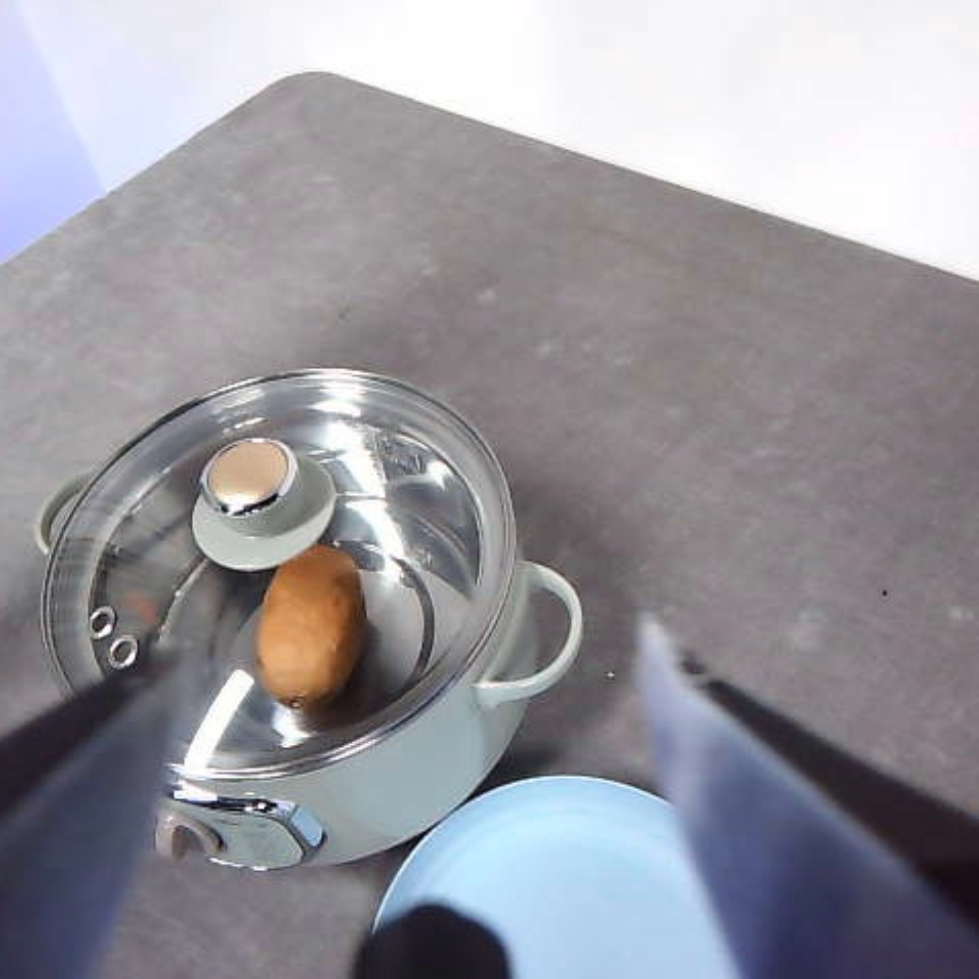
- In an image editor, if I drag the oval brown-orange potato horizontally until it overlaps the gripper, which direction, left or right, do I drag?
A. right
B. left
- A. right
- Of the two upright gridlines in a rule-of-thirds overlay, which one, right or left, is more distant from the shiny inner pot located at [140, 599]?
A. left
B. right
- B. right
- If the gripper is at the image centre, which way, left or right, must it move in the image to reach the shiny inner pot located at [140, 599]?
A. right
B. left
- B. left
